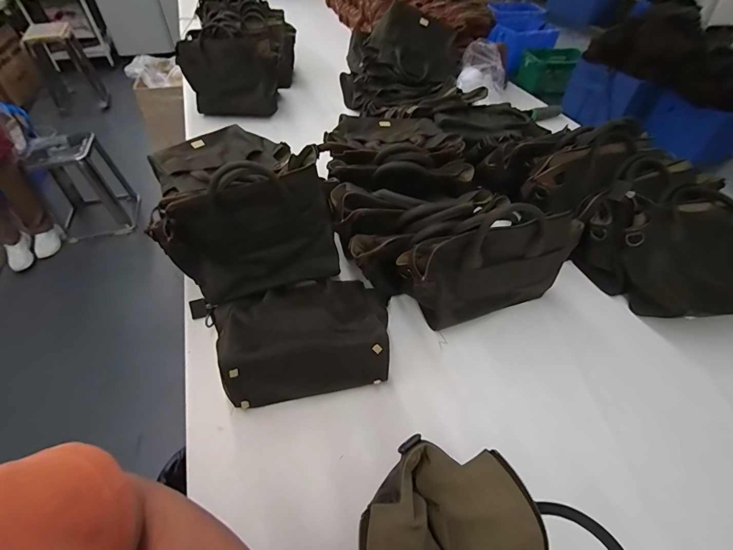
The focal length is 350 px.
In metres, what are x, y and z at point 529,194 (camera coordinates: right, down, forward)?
(0.314, -0.155, 0.680)

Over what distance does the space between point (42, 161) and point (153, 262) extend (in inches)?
26.30

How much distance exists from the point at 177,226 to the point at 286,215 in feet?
0.534

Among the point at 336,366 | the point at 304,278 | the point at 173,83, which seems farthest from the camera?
the point at 173,83

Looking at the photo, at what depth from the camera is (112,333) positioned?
2.112 meters

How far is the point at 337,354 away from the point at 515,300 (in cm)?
36.1

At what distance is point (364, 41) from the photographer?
1.128 metres

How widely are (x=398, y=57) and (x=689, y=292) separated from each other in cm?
99.2

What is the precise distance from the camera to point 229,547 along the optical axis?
0.932ft

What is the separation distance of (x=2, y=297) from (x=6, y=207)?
0.463 meters

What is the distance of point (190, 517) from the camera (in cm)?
28.7

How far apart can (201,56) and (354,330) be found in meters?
1.013

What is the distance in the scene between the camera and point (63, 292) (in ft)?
6.278

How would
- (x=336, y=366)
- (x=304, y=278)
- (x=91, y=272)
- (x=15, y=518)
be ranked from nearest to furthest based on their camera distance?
(x=15, y=518)
(x=336, y=366)
(x=304, y=278)
(x=91, y=272)

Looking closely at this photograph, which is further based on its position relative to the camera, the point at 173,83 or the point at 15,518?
the point at 173,83

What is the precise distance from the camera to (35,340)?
6.336ft

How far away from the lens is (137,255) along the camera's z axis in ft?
6.531

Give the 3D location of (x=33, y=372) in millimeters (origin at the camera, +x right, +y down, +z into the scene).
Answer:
(-1840, 537, 1956)

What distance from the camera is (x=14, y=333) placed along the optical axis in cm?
186.4

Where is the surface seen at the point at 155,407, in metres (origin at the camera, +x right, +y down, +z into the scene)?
(-1.328, 0.834, 2.228)

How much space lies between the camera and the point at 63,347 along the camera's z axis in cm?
200.1

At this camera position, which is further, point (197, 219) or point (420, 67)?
point (420, 67)

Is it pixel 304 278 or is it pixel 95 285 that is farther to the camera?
pixel 95 285
